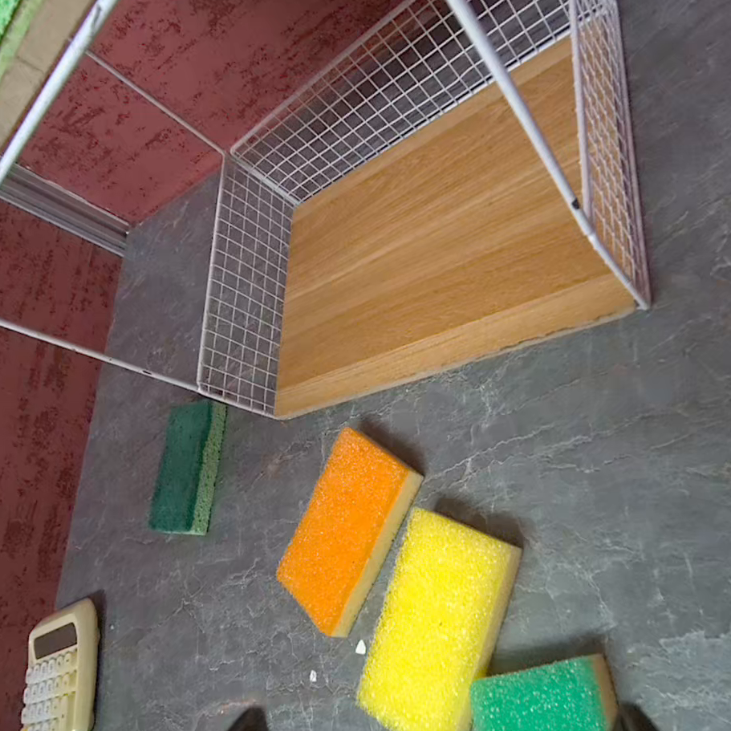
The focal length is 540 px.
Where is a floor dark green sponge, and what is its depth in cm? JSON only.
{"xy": [196, 424], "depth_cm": 50.3}
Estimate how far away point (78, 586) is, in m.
0.625
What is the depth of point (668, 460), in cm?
26.6
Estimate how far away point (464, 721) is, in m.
0.286
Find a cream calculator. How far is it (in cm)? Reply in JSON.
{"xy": [62, 639], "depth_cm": 56.7}
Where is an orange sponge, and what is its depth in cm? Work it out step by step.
Location: (363, 495)
Edges: (306, 611), (383, 450)
Apparent size = √((383 − 306)² + (611 − 450)²) = 178 px
Actual size ≈ 11.5 cm
Depth = focal length × actual size ÷ apparent size = 540 × 11.5 ÷ 178 = 34.9 cm
